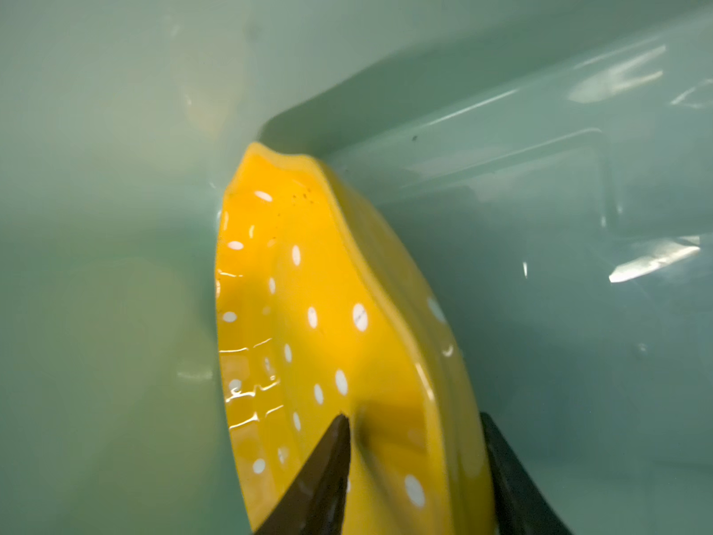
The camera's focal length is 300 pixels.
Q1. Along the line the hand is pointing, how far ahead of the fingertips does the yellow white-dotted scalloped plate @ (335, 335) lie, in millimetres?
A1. Approximately 20 mm.

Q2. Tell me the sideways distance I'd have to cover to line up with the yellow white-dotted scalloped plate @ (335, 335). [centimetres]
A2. Left by 2.3 cm.

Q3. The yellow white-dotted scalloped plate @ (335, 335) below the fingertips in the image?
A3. No.

